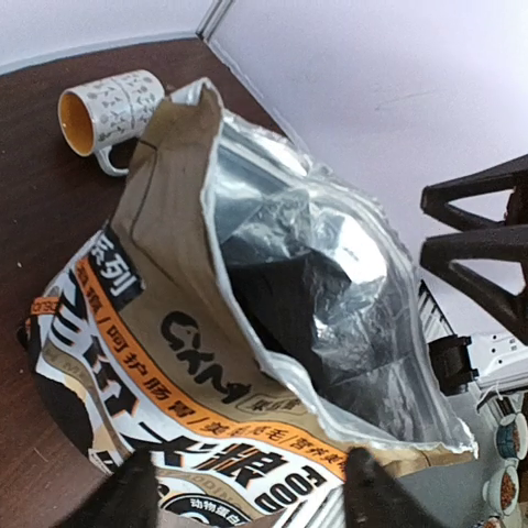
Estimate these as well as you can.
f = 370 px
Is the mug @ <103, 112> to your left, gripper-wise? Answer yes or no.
yes
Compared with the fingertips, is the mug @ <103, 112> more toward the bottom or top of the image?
top
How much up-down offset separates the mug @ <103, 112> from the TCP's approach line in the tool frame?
0.101 meters up
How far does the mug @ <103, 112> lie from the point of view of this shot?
~0.372 meters
